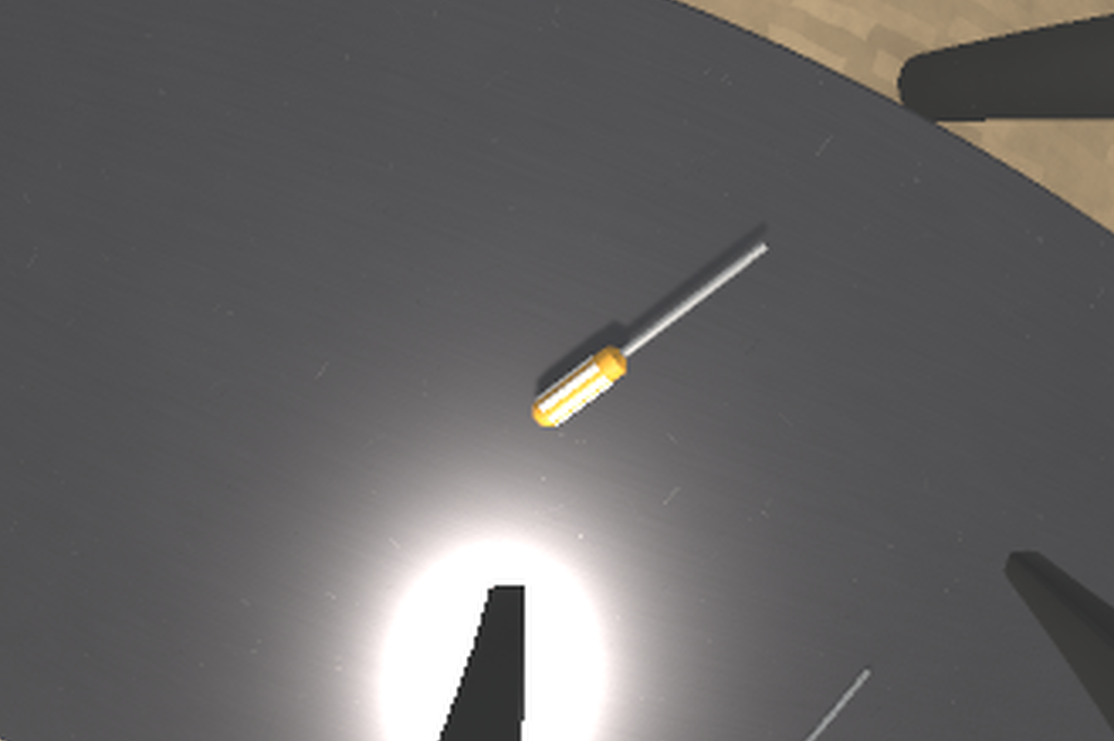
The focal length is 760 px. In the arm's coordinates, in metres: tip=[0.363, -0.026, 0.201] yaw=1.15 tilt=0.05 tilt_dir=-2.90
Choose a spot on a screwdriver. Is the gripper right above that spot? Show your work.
Screwdriver: at (614, 360)
Where the gripper would land: (657, 313)
Offset right in the image ≈ -0.017 m
Offset up in the image ≈ -0.015 m
Image right, in the arm's axes = (cos(yaw), sin(yaw)) = (cos(1.15), sin(1.15)) = (0.408, 0.913)
Image up, in the arm's axes = (-sin(yaw), cos(yaw)) = (-0.913, 0.408)
Move = offset right × image right + offset up × image up = -0.017 × (0.408, 0.913) + (-0.015) × (-0.913, 0.408) = (0.007, -0.022) m
Goal = tip + move = (0.363, -0.026) + (0.007, -0.022) = (0.370, -0.048) m
Distance to move = √(0.007² + (-0.022)²) = 0.023 m
Lined up (within 0.02 m)? 0.023 ≥ 0.02, so no
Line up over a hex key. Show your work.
Hex key: at (827, 722)
Where the gripper would land: (657, 313)
Offset right in the image ≈ 0.101 m
Offset up in the image ≈ -0.217 m
Image right, in the arm's axes = (cos(yaw), sin(yaw)) = (cos(1.15), sin(1.15)) = (0.408, 0.913)
Image up, in the arm's axes = (-sin(yaw), cos(yaw)) = (-0.913, 0.408)
Move = offset right × image right + offset up × image up = 0.101 × (0.408, 0.913) + (-0.217) × (-0.913, 0.408) = (0.239, 0.004) m
Goal = tip + move = (0.363, -0.026) + (0.239, 0.004) = (0.602, -0.022) m
Distance to move = √(0.239² + 0.004²) = 0.239 m
Lined up before moving (within 0.02 m)? 0.239 ≥ 0.02, so no
